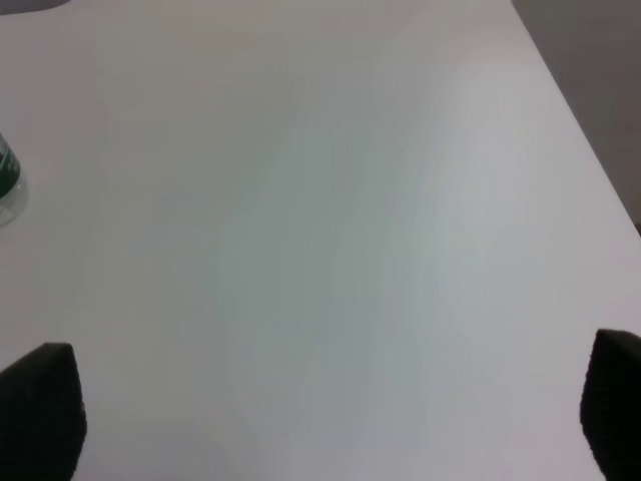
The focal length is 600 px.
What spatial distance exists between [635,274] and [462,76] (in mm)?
215

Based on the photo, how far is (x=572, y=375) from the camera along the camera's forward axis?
0.340 meters

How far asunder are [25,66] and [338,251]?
0.325 m

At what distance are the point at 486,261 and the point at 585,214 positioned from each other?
0.083 m

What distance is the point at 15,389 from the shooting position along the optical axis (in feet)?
0.310

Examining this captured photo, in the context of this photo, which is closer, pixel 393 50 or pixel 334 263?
pixel 334 263

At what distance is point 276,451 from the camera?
314 millimetres

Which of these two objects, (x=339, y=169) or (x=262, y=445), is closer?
(x=262, y=445)

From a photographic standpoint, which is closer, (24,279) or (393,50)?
(24,279)

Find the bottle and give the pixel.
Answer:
(6,184)

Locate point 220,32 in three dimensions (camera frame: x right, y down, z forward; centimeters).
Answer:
(-8.7, -18.9, 54.4)

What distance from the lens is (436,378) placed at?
33.9 cm

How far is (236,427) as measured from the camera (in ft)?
1.054

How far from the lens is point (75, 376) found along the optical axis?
0.113 m

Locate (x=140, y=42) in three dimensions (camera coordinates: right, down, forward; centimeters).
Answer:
(-15.6, -17.7, 53.5)

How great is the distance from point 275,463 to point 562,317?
18.8cm

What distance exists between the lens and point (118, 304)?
368 mm

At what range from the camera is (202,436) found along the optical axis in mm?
318
